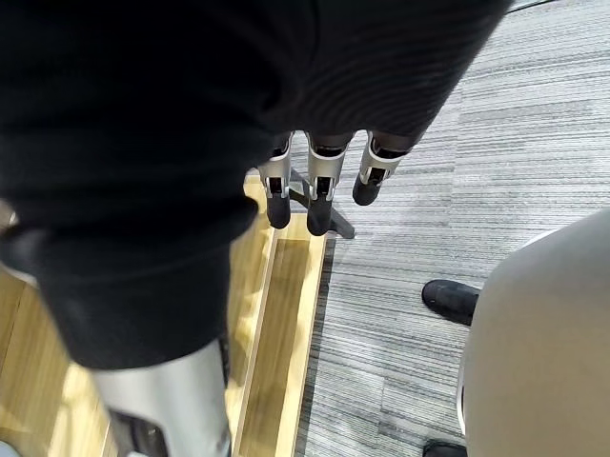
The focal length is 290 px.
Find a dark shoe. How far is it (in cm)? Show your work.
Location: (452, 299)
Edge pixels: (444, 316), (453, 282)
Span in pixels = √((453 − 444)² + (316 − 282)²) = 35 px
Actual span ≈ 6.1 cm
Depth = focal length × actual span ÷ span in pixels = 290 × 6.1 ÷ 35 = 50.5 cm
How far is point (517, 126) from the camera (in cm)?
51.2
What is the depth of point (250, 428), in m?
0.51
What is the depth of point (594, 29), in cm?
48.2
